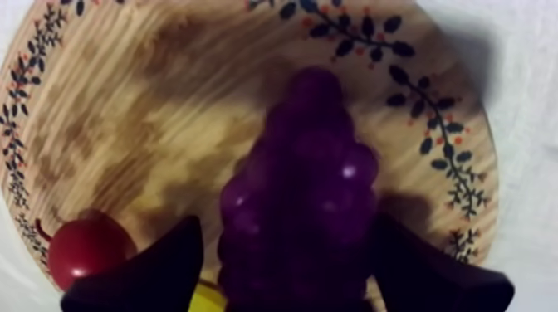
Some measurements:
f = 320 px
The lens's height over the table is 0.134 m.
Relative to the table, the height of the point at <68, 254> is 0.041 m.
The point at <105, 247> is 0.025 m above the table.
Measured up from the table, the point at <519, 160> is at 0.000 m.
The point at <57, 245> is 0.039 m above the table.
